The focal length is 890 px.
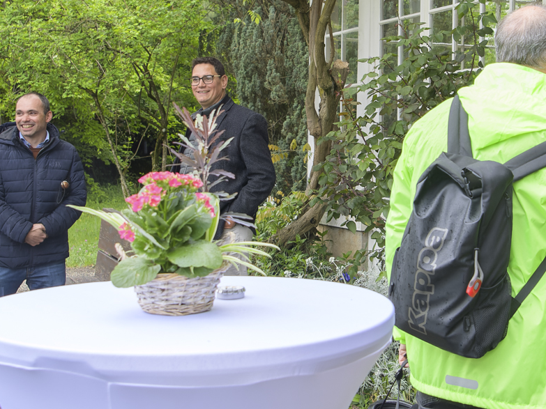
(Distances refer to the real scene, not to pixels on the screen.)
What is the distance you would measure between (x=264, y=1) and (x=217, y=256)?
32.5 ft

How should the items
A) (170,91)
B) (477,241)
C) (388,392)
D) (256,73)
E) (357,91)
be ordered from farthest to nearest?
(170,91)
(256,73)
(357,91)
(388,392)
(477,241)

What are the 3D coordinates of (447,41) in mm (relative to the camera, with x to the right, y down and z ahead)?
(1116, -1046, 5568)

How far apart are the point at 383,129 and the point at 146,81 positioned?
10023 millimetres

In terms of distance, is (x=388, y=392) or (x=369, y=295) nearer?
(x=369, y=295)

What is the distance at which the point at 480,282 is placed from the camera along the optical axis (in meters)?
1.85

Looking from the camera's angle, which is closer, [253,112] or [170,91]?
[253,112]

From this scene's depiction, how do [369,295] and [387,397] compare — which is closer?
[369,295]

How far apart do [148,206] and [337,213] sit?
397 centimetres

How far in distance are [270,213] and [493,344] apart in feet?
18.2

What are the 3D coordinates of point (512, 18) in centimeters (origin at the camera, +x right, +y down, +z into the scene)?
(58, -45, 209)

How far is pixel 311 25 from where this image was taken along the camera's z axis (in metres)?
6.28

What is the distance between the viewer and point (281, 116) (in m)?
11.6

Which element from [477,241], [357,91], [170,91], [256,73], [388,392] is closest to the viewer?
[477,241]

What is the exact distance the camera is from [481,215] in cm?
182

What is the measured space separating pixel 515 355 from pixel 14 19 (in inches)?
555

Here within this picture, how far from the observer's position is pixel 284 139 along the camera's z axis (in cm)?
1092

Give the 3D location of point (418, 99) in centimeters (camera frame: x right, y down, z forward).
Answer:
(83, -60, 501)

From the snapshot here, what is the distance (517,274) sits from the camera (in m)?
1.91

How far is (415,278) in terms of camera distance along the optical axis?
6.33 ft

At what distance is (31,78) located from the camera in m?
15.4

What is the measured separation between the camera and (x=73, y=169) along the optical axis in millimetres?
4832

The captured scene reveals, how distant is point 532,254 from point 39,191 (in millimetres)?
3329
